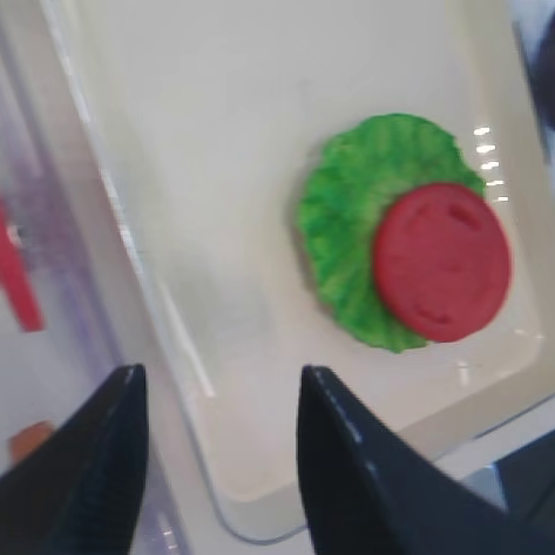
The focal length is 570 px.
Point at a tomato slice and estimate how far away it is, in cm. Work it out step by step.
Position in the image: (442, 258)
Opposite edges: (407, 194), (476, 332)
Size in pixels = √((476 − 407)² + (332 − 194)²) = 154 px
Real size ≈ 7.8 cm
Distance = focal length × real size / size in pixels = 570 × 7.8 / 154 = 28.9 cm
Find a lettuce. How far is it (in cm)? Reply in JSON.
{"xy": [396, 153], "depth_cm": 29.7}
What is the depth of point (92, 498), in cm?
7.6
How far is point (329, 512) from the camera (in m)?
0.096
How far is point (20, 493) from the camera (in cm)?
7.2
